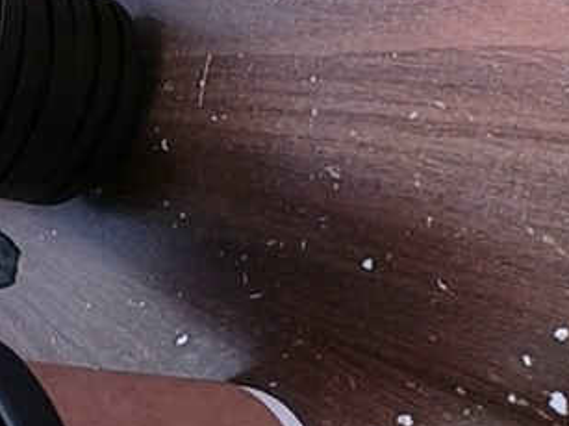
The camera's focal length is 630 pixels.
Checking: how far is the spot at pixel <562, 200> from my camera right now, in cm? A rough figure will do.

Depth: 14 cm.

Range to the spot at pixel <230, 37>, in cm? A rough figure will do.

I'd say 21 cm.

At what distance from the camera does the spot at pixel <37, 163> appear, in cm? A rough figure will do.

Its depth is about 19 cm.

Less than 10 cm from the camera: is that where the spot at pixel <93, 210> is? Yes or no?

No.

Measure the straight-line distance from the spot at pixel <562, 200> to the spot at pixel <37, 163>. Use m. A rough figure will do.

About 0.16 m apart.

